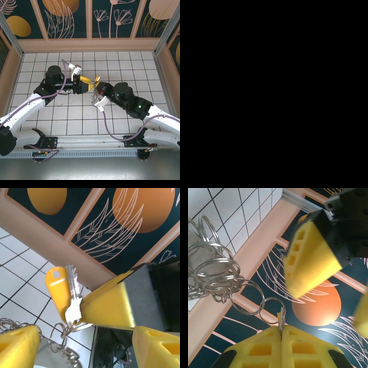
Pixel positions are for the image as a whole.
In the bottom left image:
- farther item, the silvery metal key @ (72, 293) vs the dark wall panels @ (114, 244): the dark wall panels
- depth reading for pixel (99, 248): 0.696 meters
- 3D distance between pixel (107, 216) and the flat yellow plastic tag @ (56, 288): 0.588 meters
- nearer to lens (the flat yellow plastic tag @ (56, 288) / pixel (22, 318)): the flat yellow plastic tag @ (56, 288)
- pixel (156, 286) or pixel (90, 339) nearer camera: pixel (156, 286)
